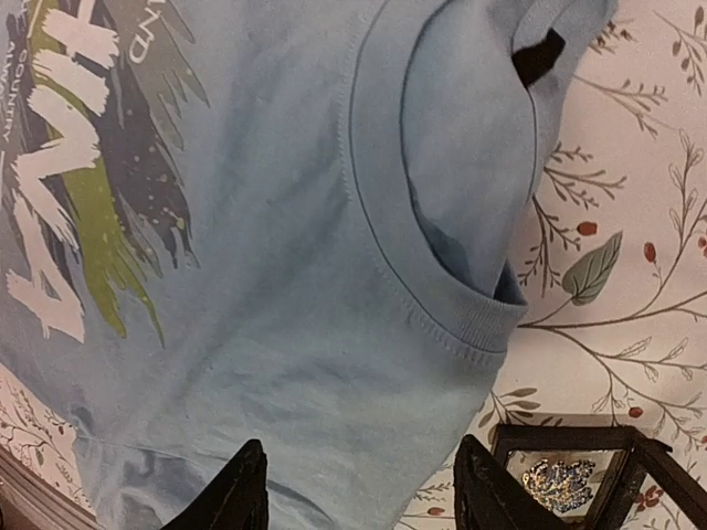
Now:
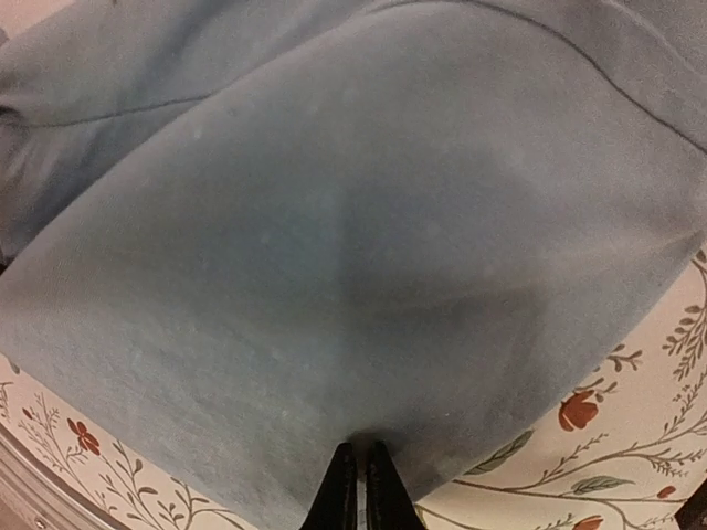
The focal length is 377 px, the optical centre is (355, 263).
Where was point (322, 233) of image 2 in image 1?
[174, 400]
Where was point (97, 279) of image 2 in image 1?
[114, 425]
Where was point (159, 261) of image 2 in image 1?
[133, 415]
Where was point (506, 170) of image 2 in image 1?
[214, 367]
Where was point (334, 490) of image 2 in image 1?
on the gripper
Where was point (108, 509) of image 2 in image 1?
out of view
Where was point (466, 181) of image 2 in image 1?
[204, 375]
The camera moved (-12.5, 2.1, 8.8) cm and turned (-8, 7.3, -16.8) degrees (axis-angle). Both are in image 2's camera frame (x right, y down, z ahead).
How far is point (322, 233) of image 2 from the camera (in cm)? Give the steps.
In image 1: (174, 400)
Lens distortion: too large to triangulate
Depth ≈ 8.0 cm
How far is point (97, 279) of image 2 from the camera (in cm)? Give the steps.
In image 1: (114, 425)
Lens distortion: too large to triangulate
Depth ≈ 9.5 cm
